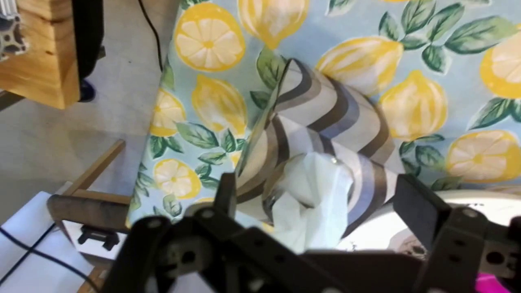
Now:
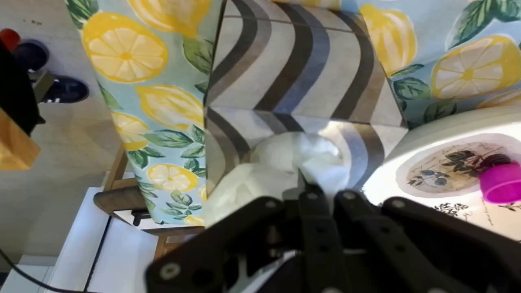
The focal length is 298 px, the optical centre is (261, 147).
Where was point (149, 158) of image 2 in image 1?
[167, 149]
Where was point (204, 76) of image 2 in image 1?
[262, 86]
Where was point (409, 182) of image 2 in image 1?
hidden
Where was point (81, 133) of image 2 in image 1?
[63, 134]
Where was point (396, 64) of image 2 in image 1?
[425, 128]
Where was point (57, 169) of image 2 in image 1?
[16, 162]
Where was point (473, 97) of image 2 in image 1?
[478, 182]
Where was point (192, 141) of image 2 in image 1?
[218, 144]
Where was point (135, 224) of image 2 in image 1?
[79, 241]
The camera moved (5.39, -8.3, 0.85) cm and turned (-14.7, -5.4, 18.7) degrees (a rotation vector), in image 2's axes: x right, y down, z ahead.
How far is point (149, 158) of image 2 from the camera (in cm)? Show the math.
In image 1: (167, 149)
Lens distortion: small
Corrected for the turn = (167, 149) rotated by (14.7, 5.4, -18.7) degrees = (188, 99)
Shift in y = 99 - 158 = -59 px
Pixels from centre = 99 - 147 = -48 px
Depth = (focal length * move down - pixels from centre * move ahead) / shift = (298 * (-8.3) - (-48) * 0.85) / (-59) = (-2473.4 - (-40.8)) / (-59) = -2432.6 / (-59) = 41.2 cm
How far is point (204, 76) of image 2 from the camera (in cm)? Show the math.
In image 1: (262, 86)
Lens distortion: small
Corrected for the turn = (262, 86) rotated by (14.7, 5.4, -18.7) degrees = (256, 0)
Shift in y = 0 - 76 = -76 px
Pixels from centre = 0 - 147 = -147 px
Depth = (focal length * move down - pixels from centre * move ahead) / shift = (298 * (-8.3) - (-147) * 0.85) / (-76) = (-2473.4 - (-124.95)) / (-76) = -2348.45 / (-76) = 30.9 cm
